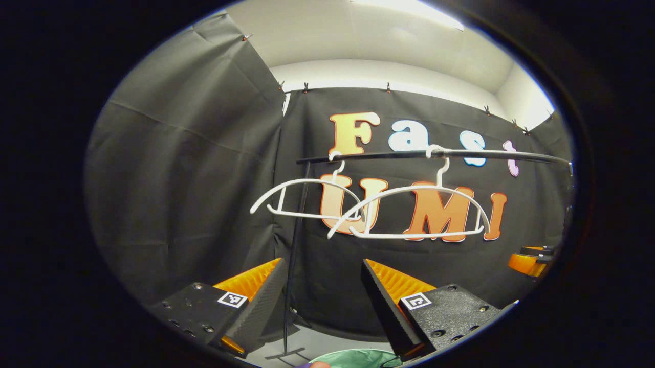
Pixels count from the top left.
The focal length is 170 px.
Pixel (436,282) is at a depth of 58.3 centimeters.
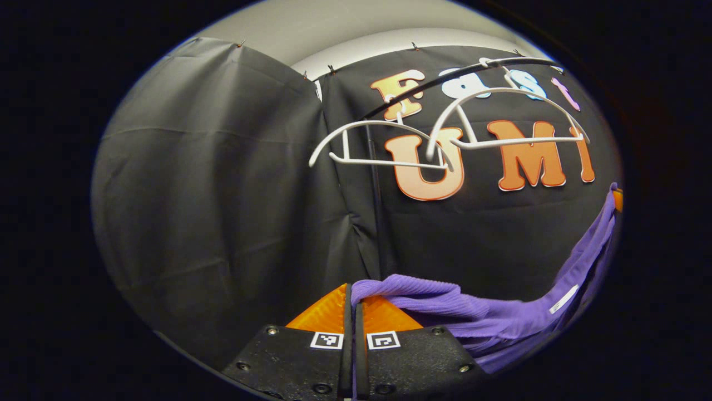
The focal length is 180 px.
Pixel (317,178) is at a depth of 76.2 centimeters.
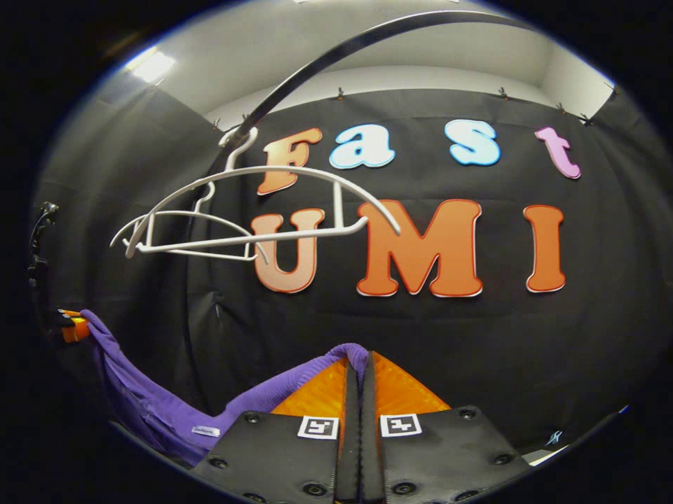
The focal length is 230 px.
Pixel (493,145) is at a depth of 54.3 centimeters.
